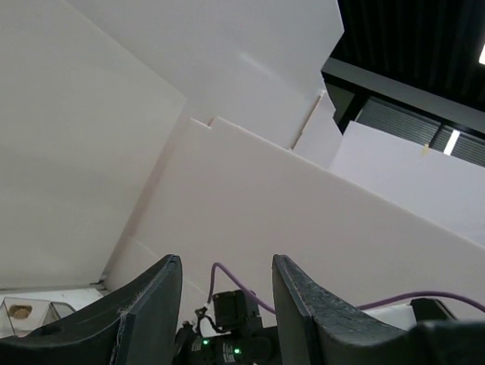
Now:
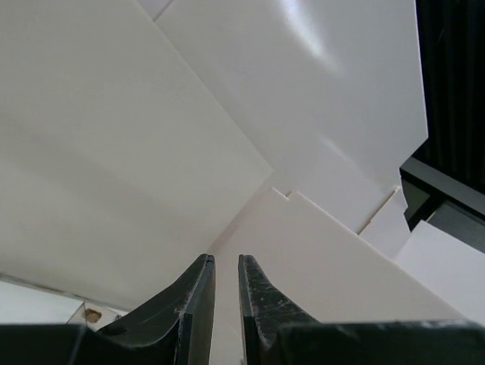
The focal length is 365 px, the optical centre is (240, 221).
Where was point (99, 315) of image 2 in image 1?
[29, 308]
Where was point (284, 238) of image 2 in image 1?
[216, 171]
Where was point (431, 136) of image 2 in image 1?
[347, 31]
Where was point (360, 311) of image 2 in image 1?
[307, 229]
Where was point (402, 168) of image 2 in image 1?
[324, 71]
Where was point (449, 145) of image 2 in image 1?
[365, 38]
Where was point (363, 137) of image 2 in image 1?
[278, 43]
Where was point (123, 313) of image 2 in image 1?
[62, 292]
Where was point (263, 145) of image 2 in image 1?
[169, 72]
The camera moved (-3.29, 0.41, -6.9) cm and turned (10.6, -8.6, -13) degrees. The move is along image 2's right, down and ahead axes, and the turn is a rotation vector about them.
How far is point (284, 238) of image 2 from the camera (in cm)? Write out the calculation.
In image 1: (216, 171)
Lens distortion: small
Without the rotation = (216, 171) rotated by (-10.6, 8.6, 13) degrees = (275, 240)
Parallax in x = 275 - 284 = -9 px, too small to triangulate
Depth by eye ≈ 99.2 cm
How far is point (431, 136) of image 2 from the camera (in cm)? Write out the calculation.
In image 1: (347, 31)
Lens distortion: small
Without the rotation = (347, 31) rotated by (-10.6, 8.6, 13) degrees = (433, 135)
Parallax in x = 433 - 431 = 2 px, too small to triangulate
Depth by eye ≈ 336.7 cm
